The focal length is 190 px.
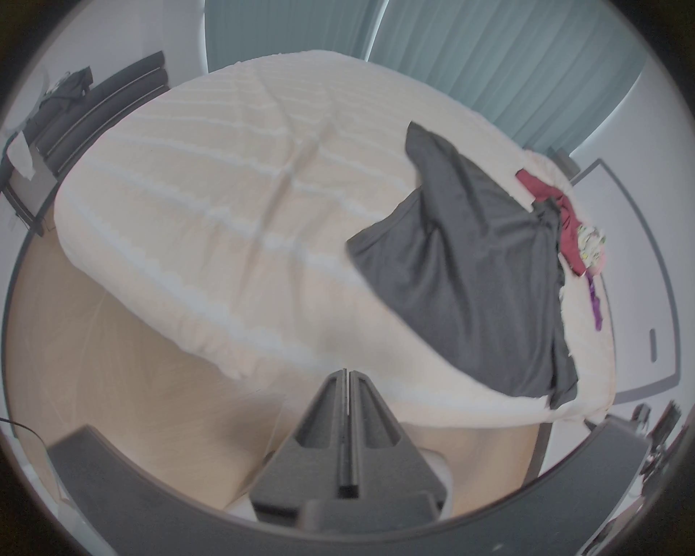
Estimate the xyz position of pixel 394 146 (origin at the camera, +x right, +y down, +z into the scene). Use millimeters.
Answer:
(79, -221, 270)

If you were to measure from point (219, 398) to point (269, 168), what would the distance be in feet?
1.890

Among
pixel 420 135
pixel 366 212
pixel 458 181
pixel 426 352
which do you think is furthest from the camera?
pixel 420 135

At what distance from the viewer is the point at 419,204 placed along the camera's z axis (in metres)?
0.213

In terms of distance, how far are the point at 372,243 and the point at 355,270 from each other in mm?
32

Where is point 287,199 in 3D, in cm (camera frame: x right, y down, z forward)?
(-6.0, -7.9, 17.6)

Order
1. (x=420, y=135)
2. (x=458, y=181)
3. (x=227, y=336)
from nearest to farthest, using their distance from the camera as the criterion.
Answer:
(x=227, y=336) → (x=458, y=181) → (x=420, y=135)

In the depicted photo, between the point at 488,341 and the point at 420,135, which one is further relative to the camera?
the point at 420,135

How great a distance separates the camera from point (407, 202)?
0.212 m

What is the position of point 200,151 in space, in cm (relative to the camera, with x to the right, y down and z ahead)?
(-19.2, -16.6, 17.7)

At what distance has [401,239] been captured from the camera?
0.185 meters

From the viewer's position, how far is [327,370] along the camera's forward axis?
0.437 ft

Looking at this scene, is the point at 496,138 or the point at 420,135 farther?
the point at 496,138

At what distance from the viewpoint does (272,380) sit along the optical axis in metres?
0.135

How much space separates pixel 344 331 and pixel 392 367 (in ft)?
0.168

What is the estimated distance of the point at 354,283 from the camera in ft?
0.526

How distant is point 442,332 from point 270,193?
0.213 m

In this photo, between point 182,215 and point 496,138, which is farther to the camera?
point 496,138

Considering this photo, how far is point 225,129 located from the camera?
0.203m

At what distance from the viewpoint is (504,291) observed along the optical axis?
0.199 meters

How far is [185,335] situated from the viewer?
13.0 centimetres

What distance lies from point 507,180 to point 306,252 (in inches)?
22.76

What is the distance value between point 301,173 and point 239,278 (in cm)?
13.6
